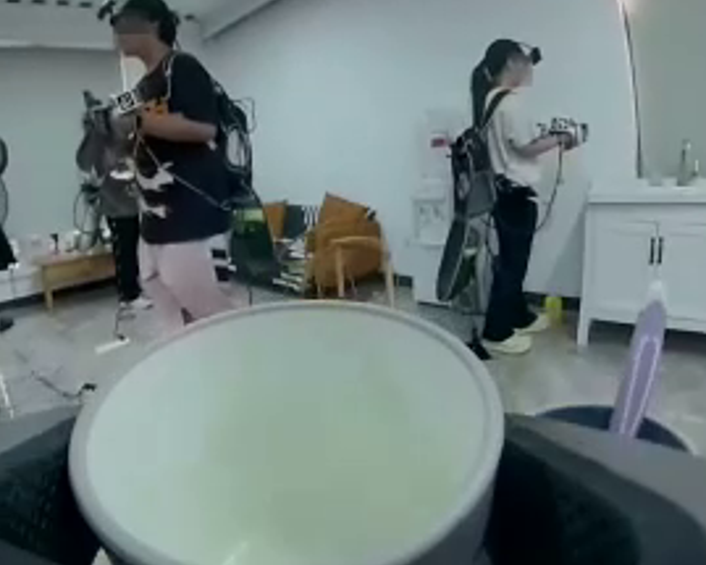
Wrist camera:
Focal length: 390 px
Along the viewing direction, how far away is pixel (x=623, y=345)?
2.16 m
For pixel (x=61, y=27) and pixel (x=560, y=256), whose distance to the camera is larger?
pixel (x=61, y=27)
What's the distance from my viewpoint to pixel (x=6, y=17)?
2.51 m
Can you tell how far pixel (x=326, y=177) is from the camera?
3.87 m
i need the depth for pixel (x=410, y=61)
2.93 m
Camera distance of pixel (x=137, y=156)?
1.28 m
